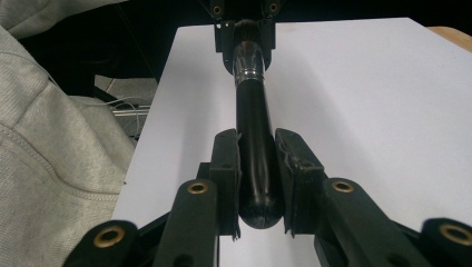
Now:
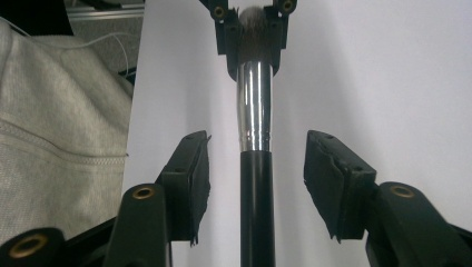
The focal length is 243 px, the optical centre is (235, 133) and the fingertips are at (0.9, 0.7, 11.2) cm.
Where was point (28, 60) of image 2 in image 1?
[54, 101]
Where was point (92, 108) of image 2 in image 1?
[100, 147]
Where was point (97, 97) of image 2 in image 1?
[105, 144]
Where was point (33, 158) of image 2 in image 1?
[32, 173]
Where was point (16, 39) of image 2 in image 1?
[50, 85]
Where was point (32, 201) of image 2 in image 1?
[14, 214]
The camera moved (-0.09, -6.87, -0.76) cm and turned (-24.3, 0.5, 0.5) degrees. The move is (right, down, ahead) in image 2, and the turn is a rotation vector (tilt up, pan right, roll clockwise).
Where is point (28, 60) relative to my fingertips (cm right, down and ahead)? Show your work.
Same point in image 1: (54, 101)
Lens distortion: small
Corrected for the turn = (54, 101) rotated by (24.3, -0.5, -0.5) degrees = (19, -16)
Shift in y = -16 - 60 = -76 px
Pixels from centre = -16 - 133 = -149 px
Depth = (focal length × move down - pixels from centre × move ahead) / shift = (243 × (-6.87) - (-149) × (-0.76)) / (-76) = (-1669.41 - 113.24) / (-76) = -1782.65 / (-76) = 23.5 cm
Right of the camera ≈ -20.3 cm
Down from the camera ≈ -7.1 cm
From the fingertips = (right, down, depth) - fingertips = (-20.3, -7.1, 23.5) - (0.9, 0.7, 11.2) = (-21.2, -7.8, 12.3) cm
Would closing now pinch that exact spot? no
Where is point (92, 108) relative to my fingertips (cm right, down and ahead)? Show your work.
Same point in image 1: (100, 147)
Lens distortion: small
Corrected for the turn = (100, 147) rotated by (24.3, -0.5, -0.5) degrees = (87, 41)
Shift in y = 41 - 108 = -67 px
Pixels from centre = 41 - 133 = -92 px
Depth = (focal length × move down - pixels from centre × move ahead) / shift = (243 × (-6.87) - (-92) × (-0.76)) / (-67) = (-1669.41 - 69.92) / (-67) = -1739.33 / (-67) = 26.0 cm
Right of the camera = (x - centre x) × depth / focal length = (92 - 235) × 26.0 / 243 = -15.3 cm
Down from the camera = (y - centre y) × depth / focal length = (108 - 133) × 26.0 / 243 = -2.7 cm
From the fingertips = (right, down, depth) - fingertips = (-15.3, -2.7, 26.0) - (0.9, 0.7, 11.2) = (-16.2, -3.4, 14.8) cm
Would closing now pinch that exact spot? no
